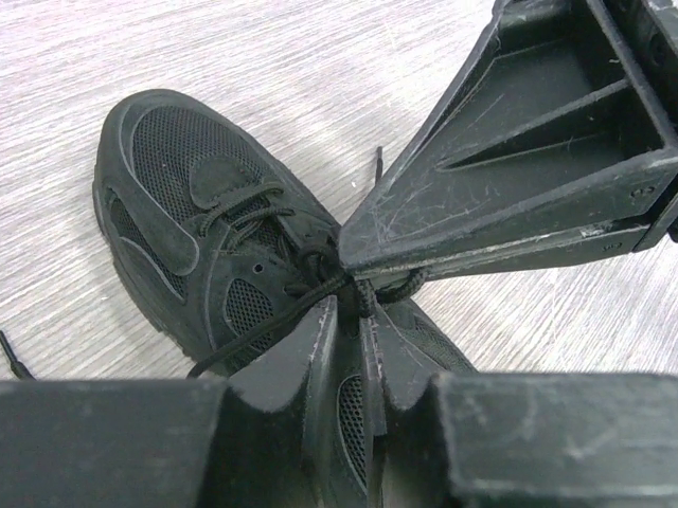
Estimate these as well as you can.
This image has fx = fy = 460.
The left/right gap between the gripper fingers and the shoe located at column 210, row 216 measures 6 cm to the left.
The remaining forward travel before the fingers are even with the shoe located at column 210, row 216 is 5 cm.
